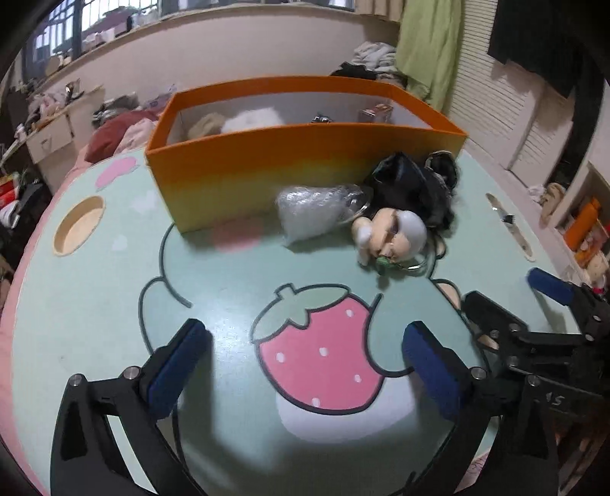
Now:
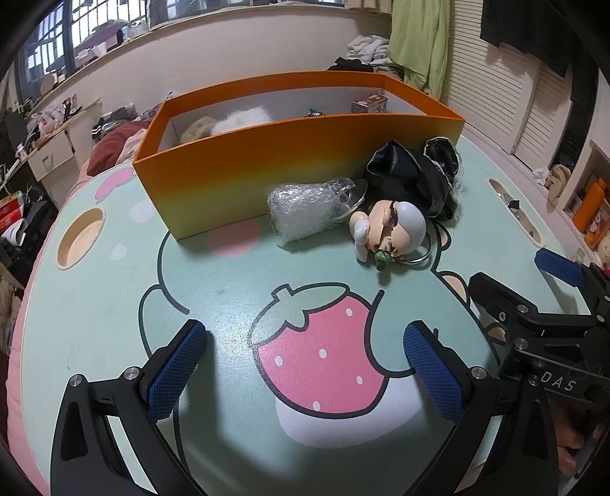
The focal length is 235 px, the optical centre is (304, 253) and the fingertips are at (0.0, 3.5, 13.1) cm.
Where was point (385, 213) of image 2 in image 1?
[388, 220]
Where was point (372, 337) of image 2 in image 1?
[370, 338]
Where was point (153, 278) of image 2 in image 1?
[155, 271]
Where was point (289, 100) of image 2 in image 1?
[297, 103]
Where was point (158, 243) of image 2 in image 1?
[160, 235]
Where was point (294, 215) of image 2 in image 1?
[301, 216]
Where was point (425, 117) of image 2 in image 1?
[430, 131]
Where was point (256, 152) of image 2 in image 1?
[266, 150]
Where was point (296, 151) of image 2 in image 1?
[303, 152]
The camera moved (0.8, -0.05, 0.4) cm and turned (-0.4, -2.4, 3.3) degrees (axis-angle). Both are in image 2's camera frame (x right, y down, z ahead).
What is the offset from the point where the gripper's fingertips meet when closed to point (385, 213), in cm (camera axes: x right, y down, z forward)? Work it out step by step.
Match in image 1: (388, 220)
Lens distortion: too large to triangulate
Estimated depth ≈ 11.3 cm
Right of the camera ≈ 4.1 cm
Down from the camera ≈ -2.0 cm
From the fingertips = (right, down, depth) − fingertips = (4.1, -2.0, 11.3) − (0.0, 3.5, 13.1) = (4.1, -5.5, -1.8) cm
Between the fingers? no
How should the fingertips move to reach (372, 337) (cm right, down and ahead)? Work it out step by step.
Match in image 1: (370, 338)
Lens distortion: small
Corrected for the turn = (370, 338) rotated by (0.4, 2.4, -3.3) degrees = (385, 333)
Disparity in x = 385 − 372 = 13 px
Pixels from centre = 385 − 304 = 81 px
Depth = (focal length × move right − pixels from centre × move ahead) ÷ disparity = (235 × 0.8 − 81 × 0.4) ÷ 13 = (188 − 32.4) ÷ 13 = 155.6 ÷ 13 = 12.0 cm
Right of the camera ≈ 3.8 cm
Down from the camera ≈ 4.6 cm
From the fingertips = (right, down, depth) − fingertips = (3.8, 4.6, 12.0) − (0.0, 3.5, 13.1) = (3.8, 1.1, -1.1) cm
Between the fingers? maybe
